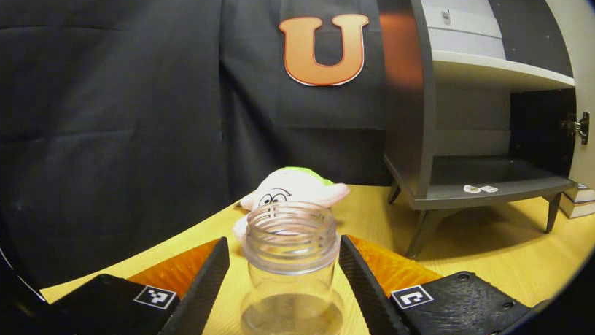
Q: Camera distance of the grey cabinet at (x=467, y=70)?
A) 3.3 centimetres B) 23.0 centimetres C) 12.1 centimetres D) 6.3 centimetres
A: B
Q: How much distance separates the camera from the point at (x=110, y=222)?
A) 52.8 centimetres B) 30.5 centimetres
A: A
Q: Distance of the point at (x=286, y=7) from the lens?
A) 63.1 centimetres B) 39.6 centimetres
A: A
